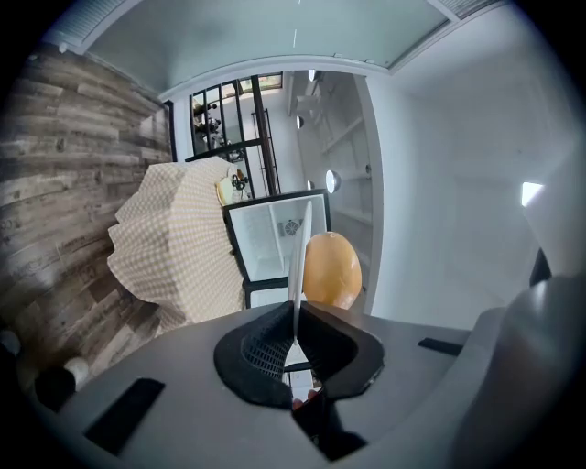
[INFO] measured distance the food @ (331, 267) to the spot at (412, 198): 81.4 inches
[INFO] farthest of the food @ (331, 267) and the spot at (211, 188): The spot at (211, 188)
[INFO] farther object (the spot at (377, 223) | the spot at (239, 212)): The spot at (377, 223)
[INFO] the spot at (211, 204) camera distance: 20.6 inches
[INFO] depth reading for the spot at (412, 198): 56.9 inches
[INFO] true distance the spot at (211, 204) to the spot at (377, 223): 70.4 inches
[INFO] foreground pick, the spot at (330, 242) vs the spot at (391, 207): The spot at (330, 242)
